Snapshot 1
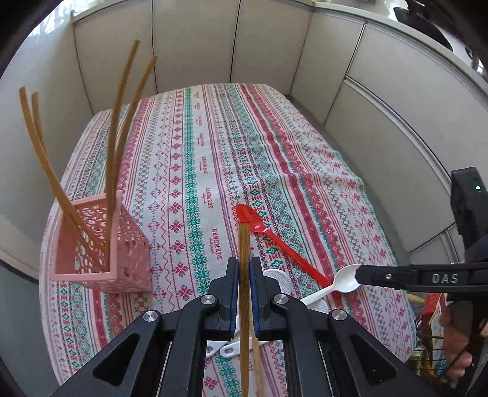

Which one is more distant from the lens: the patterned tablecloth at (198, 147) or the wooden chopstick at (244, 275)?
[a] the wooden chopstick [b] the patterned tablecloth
[b] the patterned tablecloth
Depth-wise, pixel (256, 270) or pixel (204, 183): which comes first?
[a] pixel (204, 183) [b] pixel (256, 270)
[b] pixel (256, 270)
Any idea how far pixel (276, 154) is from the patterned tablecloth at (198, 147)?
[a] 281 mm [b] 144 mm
[b] 144 mm
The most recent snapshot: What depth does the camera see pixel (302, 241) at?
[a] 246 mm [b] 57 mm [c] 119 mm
[a] 246 mm
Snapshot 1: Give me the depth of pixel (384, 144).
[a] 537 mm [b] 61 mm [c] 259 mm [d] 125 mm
[a] 537 mm
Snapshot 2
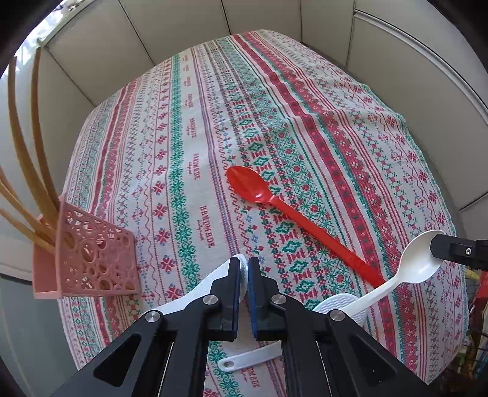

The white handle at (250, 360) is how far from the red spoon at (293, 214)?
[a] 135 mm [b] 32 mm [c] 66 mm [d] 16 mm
[a] 135 mm
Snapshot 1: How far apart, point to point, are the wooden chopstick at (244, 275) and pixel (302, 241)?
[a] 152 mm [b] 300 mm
[a] 152 mm
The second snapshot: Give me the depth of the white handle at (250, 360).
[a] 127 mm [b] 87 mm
[a] 127 mm
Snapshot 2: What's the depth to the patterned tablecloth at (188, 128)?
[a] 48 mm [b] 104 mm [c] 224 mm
[c] 224 mm
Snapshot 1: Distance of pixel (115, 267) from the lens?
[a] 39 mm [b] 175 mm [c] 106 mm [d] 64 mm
[c] 106 mm
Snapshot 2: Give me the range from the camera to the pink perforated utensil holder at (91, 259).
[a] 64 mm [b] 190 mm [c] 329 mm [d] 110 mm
[d] 110 mm
